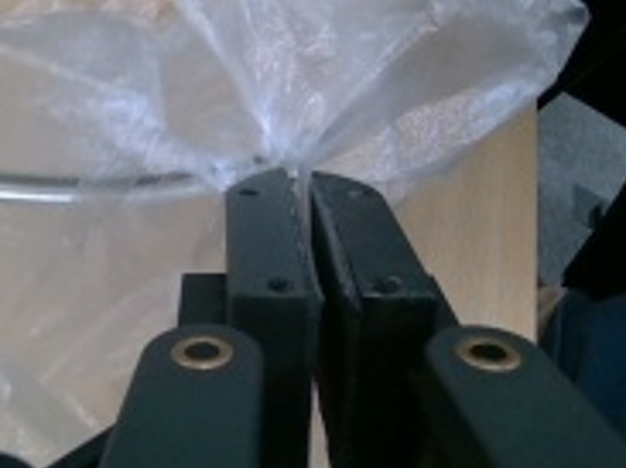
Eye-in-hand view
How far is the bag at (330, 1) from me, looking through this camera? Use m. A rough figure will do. 0.17 meters or so.
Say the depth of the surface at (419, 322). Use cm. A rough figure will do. Its depth is about 8 centimeters.
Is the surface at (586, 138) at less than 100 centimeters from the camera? No.
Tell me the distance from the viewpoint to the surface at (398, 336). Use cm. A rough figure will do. Estimated at 8 centimeters.
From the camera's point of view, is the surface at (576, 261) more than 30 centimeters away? Yes.
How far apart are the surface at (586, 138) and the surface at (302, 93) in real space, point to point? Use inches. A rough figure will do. Around 67 inches, point to point.
